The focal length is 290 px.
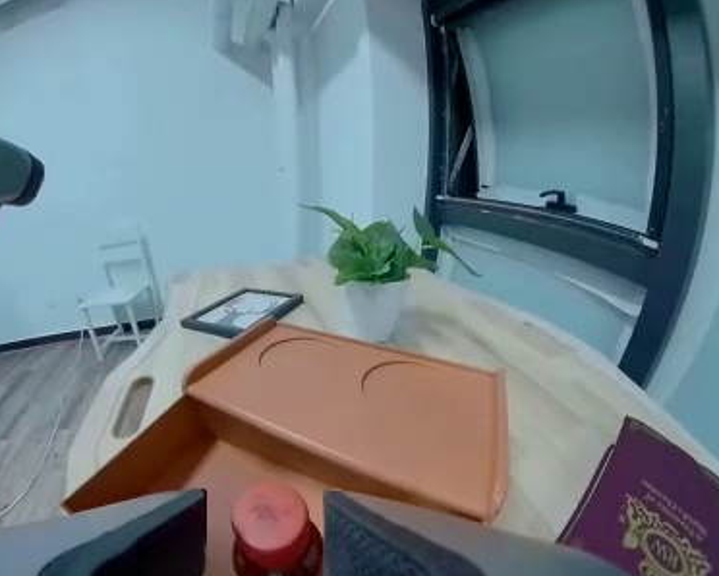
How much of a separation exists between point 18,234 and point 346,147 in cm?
239.0

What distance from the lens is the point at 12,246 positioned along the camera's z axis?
1238 mm

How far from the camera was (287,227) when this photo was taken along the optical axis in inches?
72.67

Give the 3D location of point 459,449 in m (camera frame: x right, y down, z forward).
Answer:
(0.070, 0.100, 0.177)

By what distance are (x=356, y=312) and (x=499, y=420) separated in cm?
26.3

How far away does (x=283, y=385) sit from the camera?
0.22m

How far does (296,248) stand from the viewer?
181.1 cm

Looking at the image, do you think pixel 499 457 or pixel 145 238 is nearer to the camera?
pixel 499 457

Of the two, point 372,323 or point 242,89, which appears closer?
point 372,323

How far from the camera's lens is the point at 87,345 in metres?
1.56

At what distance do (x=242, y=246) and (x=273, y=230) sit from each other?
25.7 centimetres

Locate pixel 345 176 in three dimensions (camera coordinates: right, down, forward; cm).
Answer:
(-5.4, -54.5, 145.8)

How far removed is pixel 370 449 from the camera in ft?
0.56

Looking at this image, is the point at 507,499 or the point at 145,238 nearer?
the point at 507,499

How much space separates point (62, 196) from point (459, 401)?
8.286 feet

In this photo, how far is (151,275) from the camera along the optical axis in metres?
1.80

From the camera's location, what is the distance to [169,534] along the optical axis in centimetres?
4.7

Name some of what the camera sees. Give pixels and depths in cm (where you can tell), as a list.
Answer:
- bottle [275,540]
- box [397,420]: 19.9 cm
